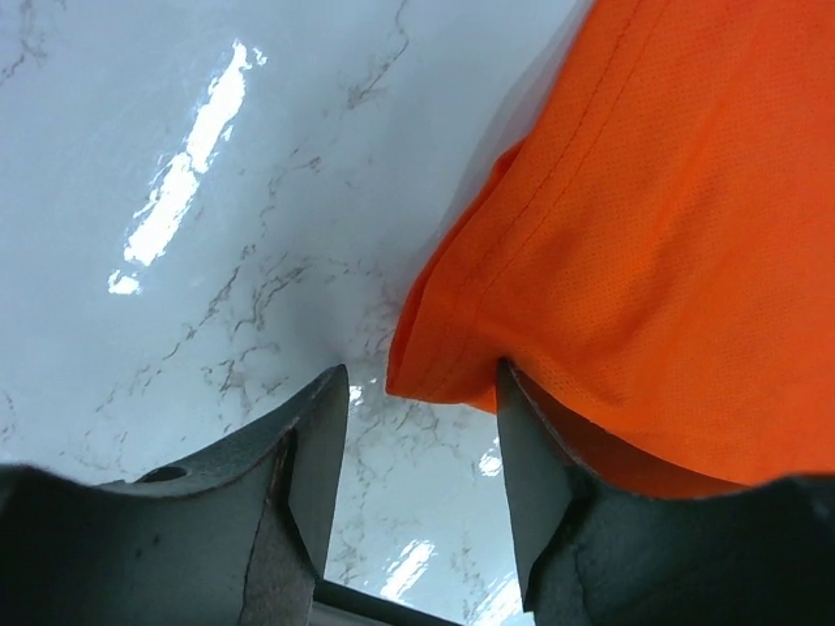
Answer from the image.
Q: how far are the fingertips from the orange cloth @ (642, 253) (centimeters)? Looks like 7.4 cm.
